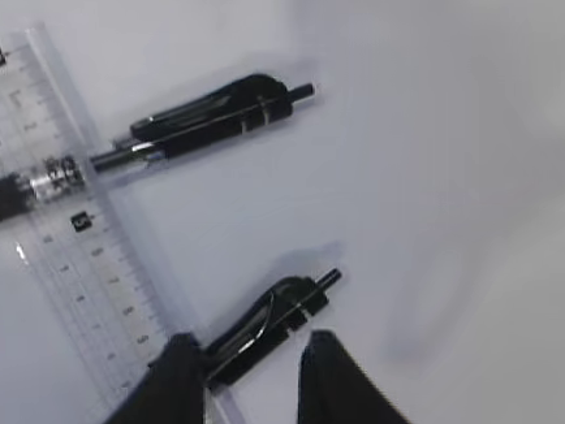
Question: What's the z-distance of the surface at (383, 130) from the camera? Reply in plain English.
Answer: As far as I can tell, the surface at (383, 130) is 21.6cm from the camera.

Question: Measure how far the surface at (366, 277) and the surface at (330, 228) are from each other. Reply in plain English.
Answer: The distance of the surface at (366, 277) from the surface at (330, 228) is about 2.2cm.

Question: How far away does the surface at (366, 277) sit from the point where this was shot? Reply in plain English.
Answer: The distance between the lens and the surface at (366, 277) is 22.0cm.

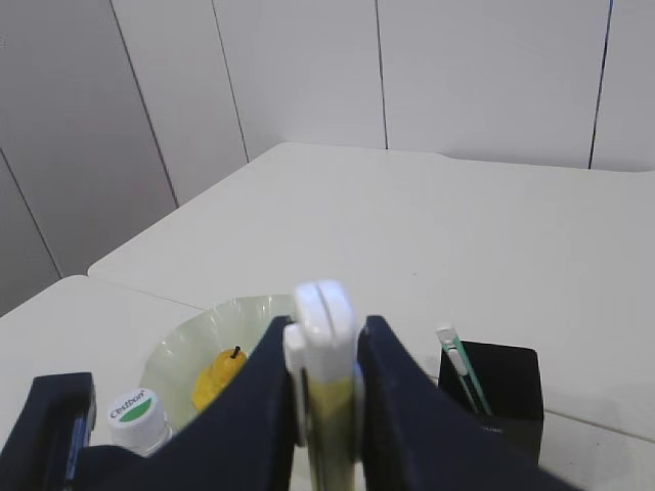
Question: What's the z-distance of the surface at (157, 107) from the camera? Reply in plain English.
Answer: As far as I can tell, the surface at (157, 107) is 148.6cm from the camera.

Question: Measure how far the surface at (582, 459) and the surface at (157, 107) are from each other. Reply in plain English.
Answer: The distance of the surface at (582, 459) from the surface at (157, 107) is about 139.1cm.

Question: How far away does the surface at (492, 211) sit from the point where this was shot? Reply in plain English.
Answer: The distance between the lens and the surface at (492, 211) is 82.1cm.

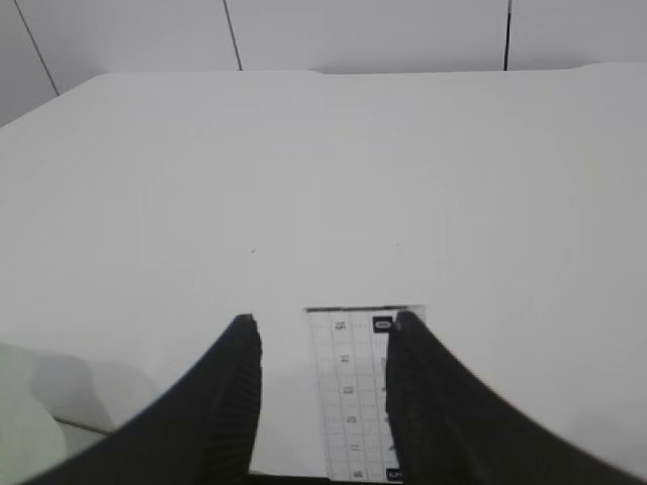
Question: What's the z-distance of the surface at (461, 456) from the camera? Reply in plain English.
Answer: As far as I can tell, the surface at (461, 456) is 6.5cm from the camera.

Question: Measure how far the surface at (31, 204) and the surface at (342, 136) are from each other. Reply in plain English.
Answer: The distance of the surface at (31, 204) from the surface at (342, 136) is about 34.1cm.

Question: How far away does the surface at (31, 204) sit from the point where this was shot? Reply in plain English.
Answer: The distance between the lens and the surface at (31, 204) is 53.3cm.

